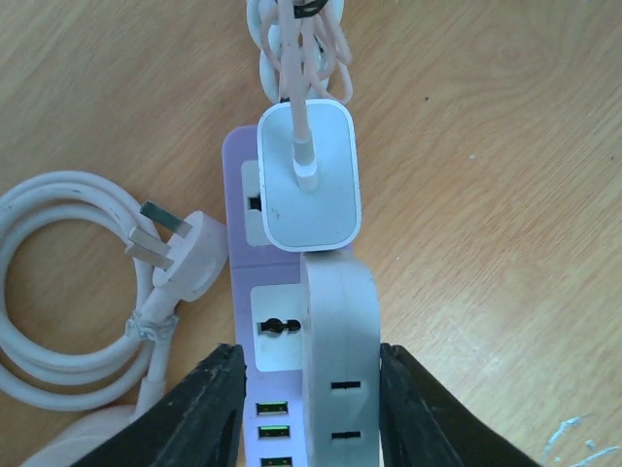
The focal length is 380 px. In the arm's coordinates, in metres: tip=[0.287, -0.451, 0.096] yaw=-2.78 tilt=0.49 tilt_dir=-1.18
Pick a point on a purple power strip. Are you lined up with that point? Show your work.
Purple power strip: pixel (268, 265)
Spot straight below the gripper: (310, 365)
Offset right in the image: about -0.016 m
Offset up in the image: about 0.023 m
Image right, in the arm's axes = (cos(yaw), sin(yaw)) = (cos(-2.78), sin(-2.78)) = (-0.935, -0.354)
Image up, in the arm's axes = (-sin(yaw), cos(yaw)) = (0.354, -0.935)
Move = offset right * image right + offset up * image up = -0.016 * (-0.935, -0.354) + 0.023 * (0.354, -0.935) = (0.023, -0.016) m
Target = tip + move = (0.287, -0.451) + (0.023, -0.016) = (0.310, -0.467) m
Length of the move = sqrt(0.023^2 + (-0.016)^2) = 0.028 m
Lined up (within 0.02 m)? 0.028 >= 0.02, so no
